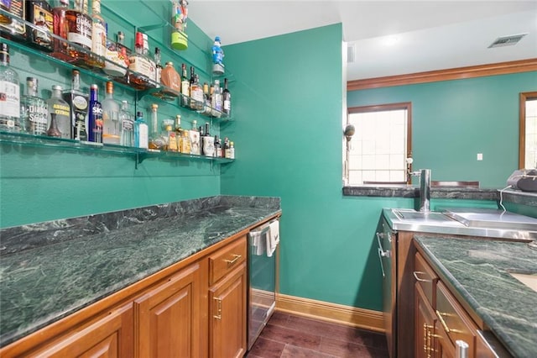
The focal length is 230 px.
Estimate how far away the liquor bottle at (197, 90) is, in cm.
167.6
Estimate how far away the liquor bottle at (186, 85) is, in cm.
160.4
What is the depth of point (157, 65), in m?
1.396
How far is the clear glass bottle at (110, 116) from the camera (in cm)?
116.9
